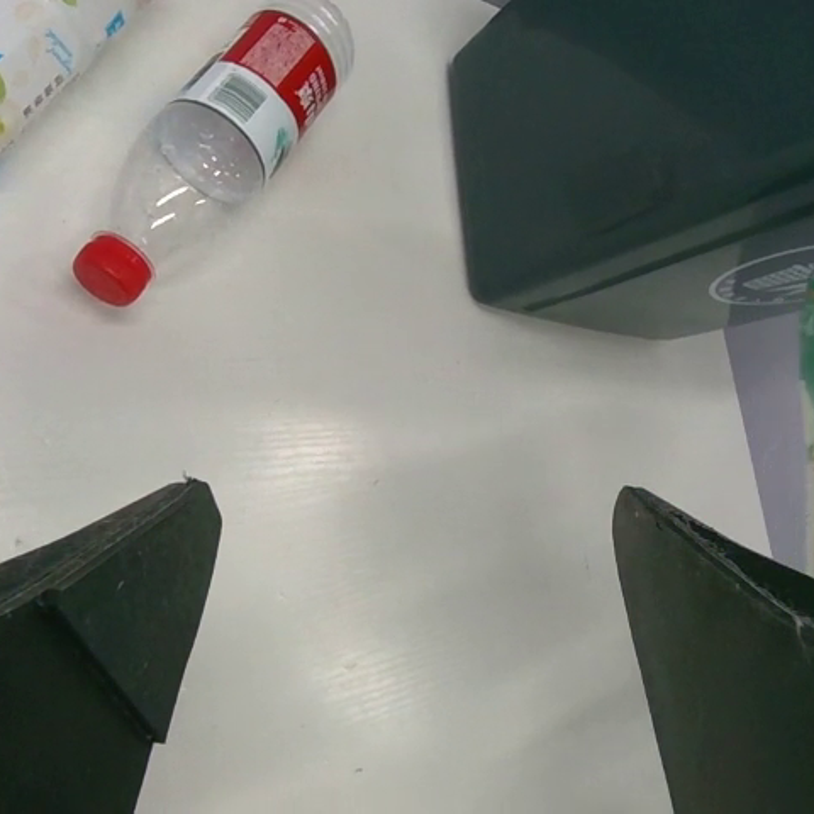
gripper too close to the white-labelled bottle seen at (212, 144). which way should it move sideways, left or right?
[A] right [B] left
A
Would the fingertips overshoot the level of the white-labelled bottle were the gripper moved 11 centimeters forward along its axis?
[A] No [B] Yes
A
